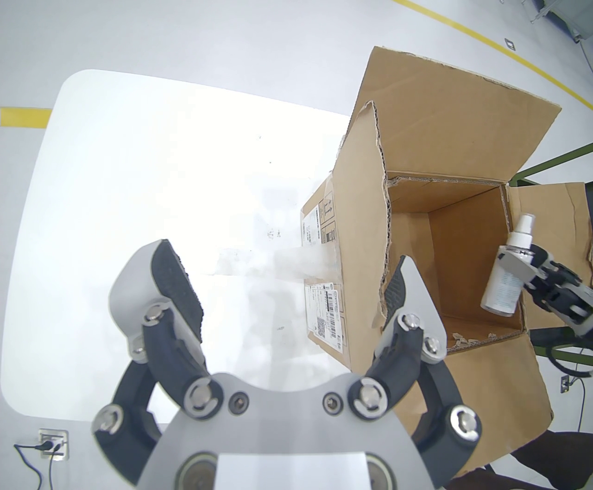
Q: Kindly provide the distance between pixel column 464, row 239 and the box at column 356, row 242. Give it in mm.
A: 347
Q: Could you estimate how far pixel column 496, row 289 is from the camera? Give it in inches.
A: 11.6
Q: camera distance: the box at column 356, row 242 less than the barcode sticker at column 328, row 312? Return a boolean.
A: true
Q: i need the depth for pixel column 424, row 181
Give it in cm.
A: 31.3
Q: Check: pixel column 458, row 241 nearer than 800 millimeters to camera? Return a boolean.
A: true
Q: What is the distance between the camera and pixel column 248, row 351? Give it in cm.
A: 36.7
